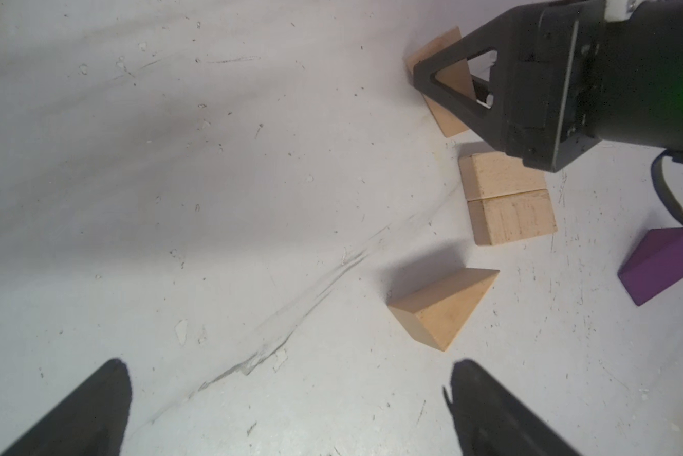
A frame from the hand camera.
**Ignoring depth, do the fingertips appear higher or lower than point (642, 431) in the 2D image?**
Higher.

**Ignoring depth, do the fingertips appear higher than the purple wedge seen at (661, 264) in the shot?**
No.

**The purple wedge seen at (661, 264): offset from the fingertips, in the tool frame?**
284 mm right / 85 mm down / 150 mm forward.

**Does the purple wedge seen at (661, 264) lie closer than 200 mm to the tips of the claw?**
No.

